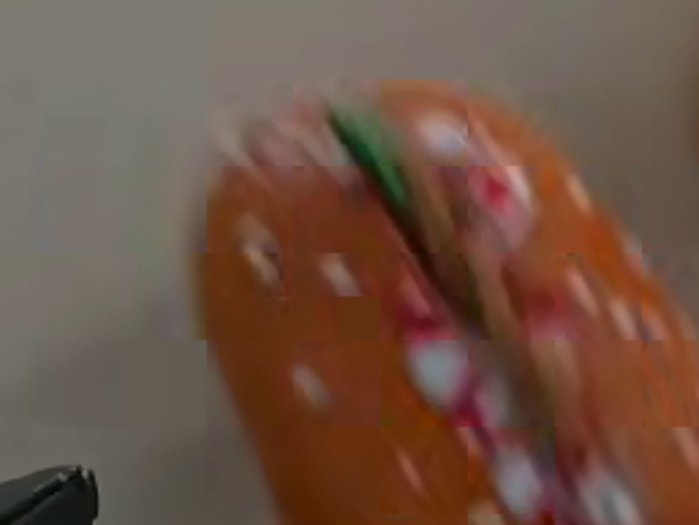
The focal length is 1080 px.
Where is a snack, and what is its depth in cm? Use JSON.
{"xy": [469, 382], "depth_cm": 9.5}
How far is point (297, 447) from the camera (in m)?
0.102
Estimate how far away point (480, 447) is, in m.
0.095
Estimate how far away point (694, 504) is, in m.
0.098
